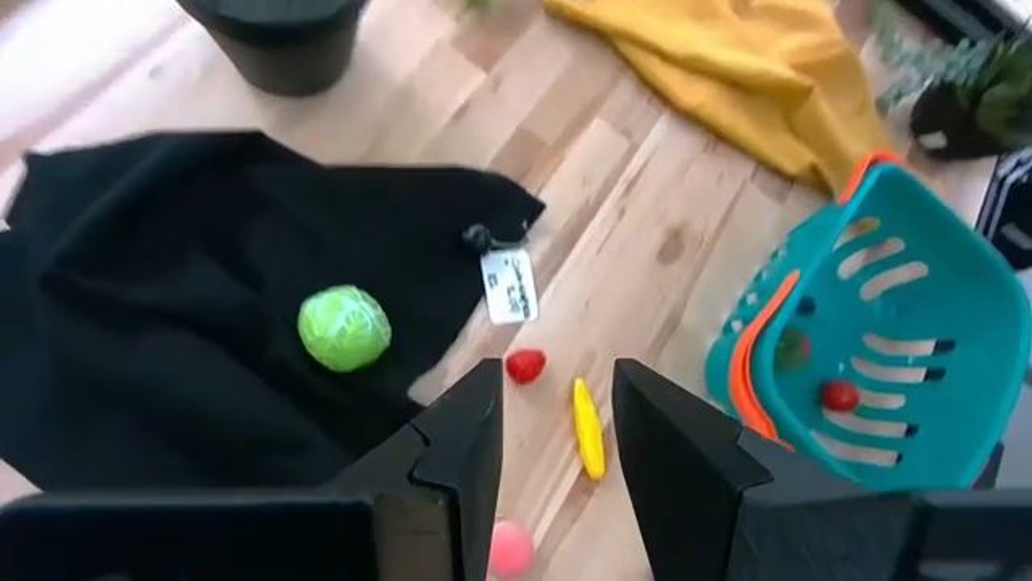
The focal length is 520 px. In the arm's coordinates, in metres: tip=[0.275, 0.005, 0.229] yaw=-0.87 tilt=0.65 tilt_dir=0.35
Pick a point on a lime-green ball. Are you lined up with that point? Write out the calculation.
Lime-green ball: pixel (344, 328)
Spot straight below the gripper: (441, 417)
Error right in the image ≈ -0.061 m
Error up in the image ≈ 0.047 m
Image right, in the arm's axes = (cos(yaw), sin(yaw)) = (cos(-0.87), sin(-0.87)) = (0.645, -0.764)
Image up, in the arm's axes = (-sin(yaw), cos(yaw)) = (0.764, 0.645)
Move = error right · image right + error up · image up = -0.061 · (0.645, -0.764) + 0.047 · (0.764, 0.645) = (-0.003, 0.077) m
New position = tip + move = (0.275, 0.005) + (-0.003, 0.077) = (0.272, 0.082) m
Distance to move = √((-0.003)² + 0.077²) = 0.077 m
Lined up (within 0.02 m)? 0.077 ≥ 0.02, so no
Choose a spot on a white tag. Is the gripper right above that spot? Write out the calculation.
White tag: pixel (511, 288)
Spot straight below the gripper: (441, 417)
Error right in the image ≈ 0.046 m
Error up in the image ≈ 0.089 m
Image right, in the arm's axes = (cos(yaw), sin(yaw)) = (cos(-0.87), sin(-0.87)) = (0.645, -0.764)
Image up, in the arm's axes = (-sin(yaw), cos(yaw)) = (0.764, 0.645)
Move = error right · image right + error up · image up = 0.046 · (0.645, -0.764) + 0.089 · (0.764, 0.645) = (0.098, 0.022) m
New position = tip + move = (0.275, 0.005) + (0.098, 0.022) = (0.373, 0.027) m
Distance to move = √(0.098² + 0.022²) = 0.100 m
Lined up (within 0.02 m)? 0.100 ≥ 0.02, so no
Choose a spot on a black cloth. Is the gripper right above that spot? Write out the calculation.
Black cloth: pixel (176, 292)
Spot straight below the gripper: (441, 417)
Error right in the image ≈ -0.151 m
Error up in the image ≈ 0.063 m
Image right, in the arm's axes = (cos(yaw), sin(yaw)) = (cos(-0.87), sin(-0.87)) = (0.645, -0.764)
Image up, in the arm's axes = (-sin(yaw), cos(yaw)) = (0.764, 0.645)
Move = error right · image right + error up · image up = -0.151 · (0.645, -0.764) + 0.063 · (0.764, 0.645) = (-0.049, 0.156) m
New position = tip + move = (0.275, 0.005) + (-0.049, 0.156) = (0.226, 0.161) m
Distance to move = √((-0.049)² + 0.156²) = 0.164 m
Lined up (within 0.02 m)? 0.164 ≥ 0.02, so no
